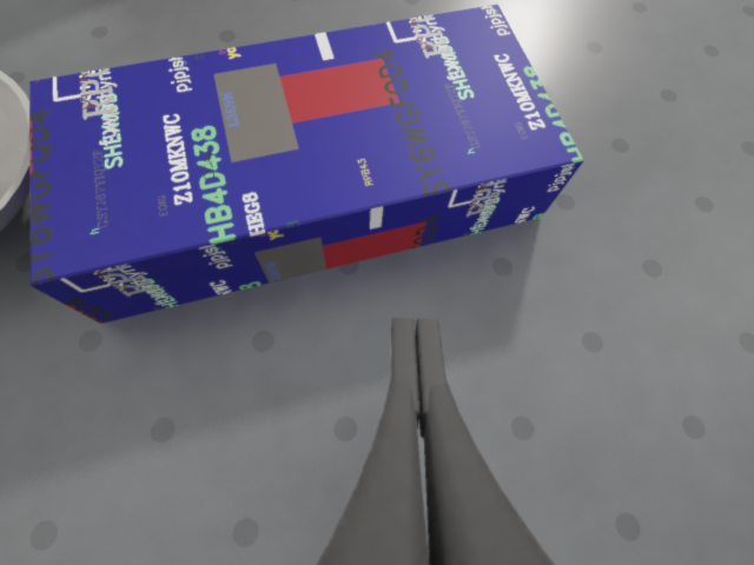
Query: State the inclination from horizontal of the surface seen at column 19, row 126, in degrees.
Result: 46
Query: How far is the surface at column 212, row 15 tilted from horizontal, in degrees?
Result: 0
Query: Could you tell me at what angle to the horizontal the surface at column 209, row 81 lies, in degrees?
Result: 0
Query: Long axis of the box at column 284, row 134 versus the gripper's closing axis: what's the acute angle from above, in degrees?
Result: 18
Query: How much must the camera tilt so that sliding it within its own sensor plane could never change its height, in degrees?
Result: 22
